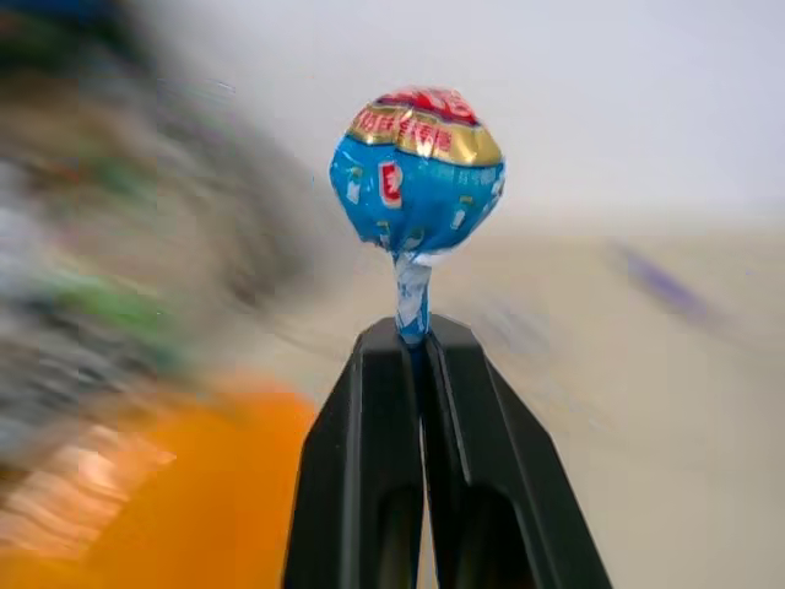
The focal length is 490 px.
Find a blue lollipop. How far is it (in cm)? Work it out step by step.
Location: (417, 166)
Endpoints: (361, 238), (504, 172)
Size in the image = √((504 − 361)² + (238 − 172)²) = 157 px
Real size ≈ 2.8 cm
Depth = focal length × real size / size in the image = 490 × 2.8 / 157 = 8.7 cm
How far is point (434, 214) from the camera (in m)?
0.083
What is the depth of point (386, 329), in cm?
9.0
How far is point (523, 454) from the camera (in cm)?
6.3
